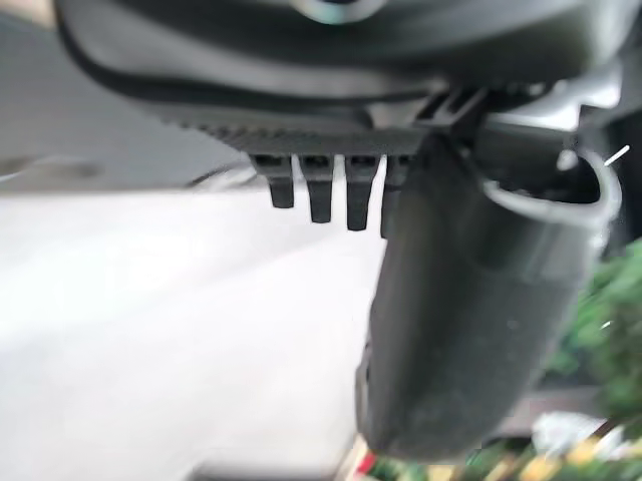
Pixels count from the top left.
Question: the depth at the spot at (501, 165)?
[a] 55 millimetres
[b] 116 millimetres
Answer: [a] 55 millimetres

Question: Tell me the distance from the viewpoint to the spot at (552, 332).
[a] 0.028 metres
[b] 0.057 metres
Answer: [b] 0.057 metres

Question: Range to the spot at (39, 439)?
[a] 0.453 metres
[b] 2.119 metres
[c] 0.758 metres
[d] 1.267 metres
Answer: [a] 0.453 metres

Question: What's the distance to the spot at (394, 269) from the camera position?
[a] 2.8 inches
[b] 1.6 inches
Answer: [a] 2.8 inches

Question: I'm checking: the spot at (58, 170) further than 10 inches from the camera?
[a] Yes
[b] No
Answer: [a] Yes

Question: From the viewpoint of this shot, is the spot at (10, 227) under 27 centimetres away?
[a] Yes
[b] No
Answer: [b] No

